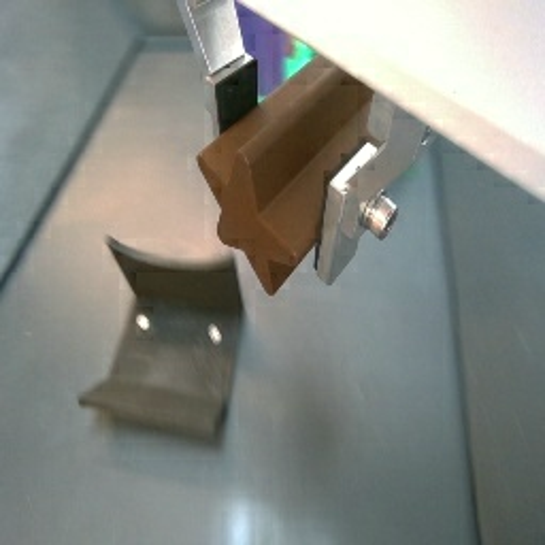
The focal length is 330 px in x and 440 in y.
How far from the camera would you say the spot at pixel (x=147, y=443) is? 0.294 meters
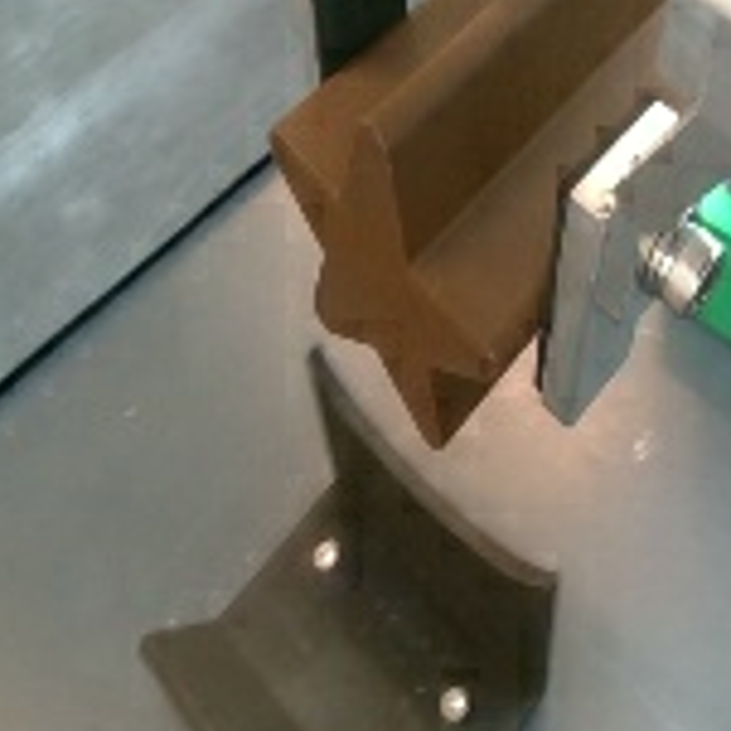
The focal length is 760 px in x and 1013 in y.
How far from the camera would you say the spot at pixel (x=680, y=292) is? 0.098 meters
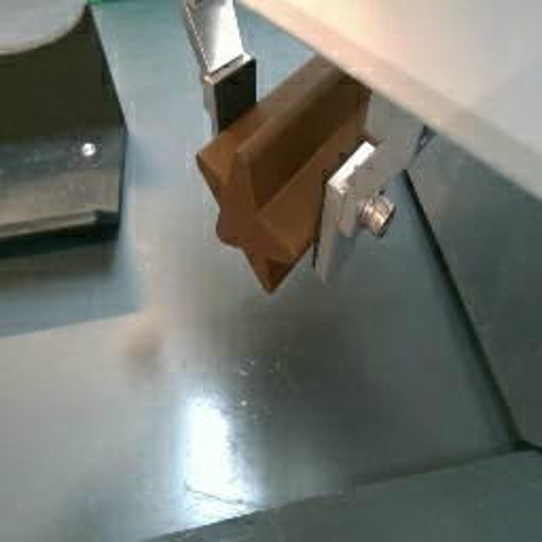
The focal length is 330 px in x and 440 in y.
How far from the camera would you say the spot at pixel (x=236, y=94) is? 0.141 meters
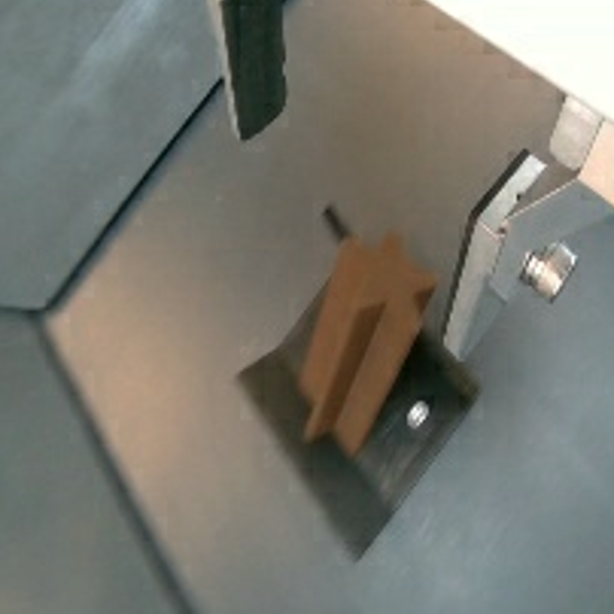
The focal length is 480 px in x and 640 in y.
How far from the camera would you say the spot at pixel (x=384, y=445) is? 0.321 meters
